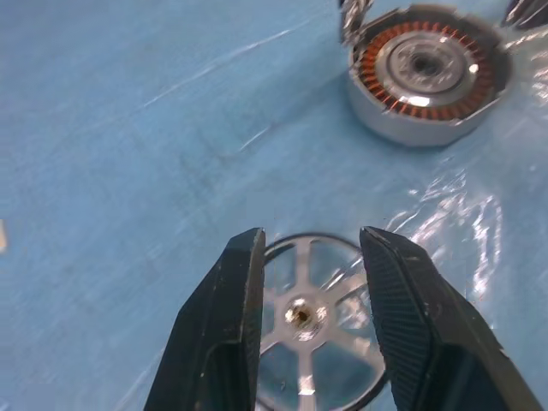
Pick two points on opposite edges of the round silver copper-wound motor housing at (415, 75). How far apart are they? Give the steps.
Physical size ≈ 9.3 cm
Endpoints: (350, 75), (511, 75)
Size in the image = 511 - 350 = 161 px
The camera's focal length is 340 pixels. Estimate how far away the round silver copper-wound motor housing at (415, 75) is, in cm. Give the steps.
Distance from the camera = focal length × physical size / size in the image = 340 × 9.3 / 161 = 19.6 cm
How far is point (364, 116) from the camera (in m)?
0.210
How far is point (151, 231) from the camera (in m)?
0.205
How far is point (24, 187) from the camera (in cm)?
22.4
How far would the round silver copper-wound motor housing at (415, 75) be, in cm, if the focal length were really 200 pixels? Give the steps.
Distance from the camera = focal length × physical size / size in the image = 200 × 9.3 / 161 = 11.6 cm
